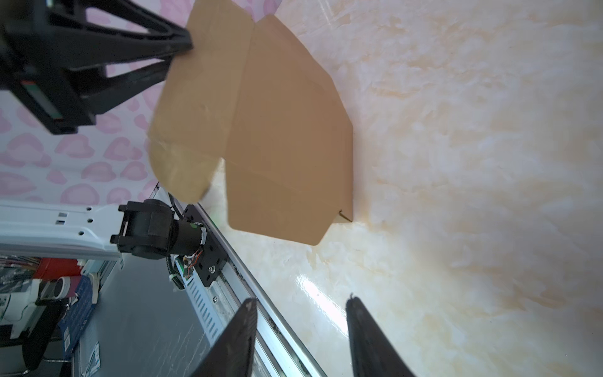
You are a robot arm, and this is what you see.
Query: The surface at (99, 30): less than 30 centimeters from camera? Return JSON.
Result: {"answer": true}
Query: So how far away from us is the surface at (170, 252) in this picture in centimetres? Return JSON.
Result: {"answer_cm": 40.2}
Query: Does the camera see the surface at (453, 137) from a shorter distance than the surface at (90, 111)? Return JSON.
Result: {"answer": false}
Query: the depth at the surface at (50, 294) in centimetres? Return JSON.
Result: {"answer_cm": 68.8}
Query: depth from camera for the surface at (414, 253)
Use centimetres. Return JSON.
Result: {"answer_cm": 25.0}
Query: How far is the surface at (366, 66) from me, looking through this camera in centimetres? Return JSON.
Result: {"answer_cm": 37.0}
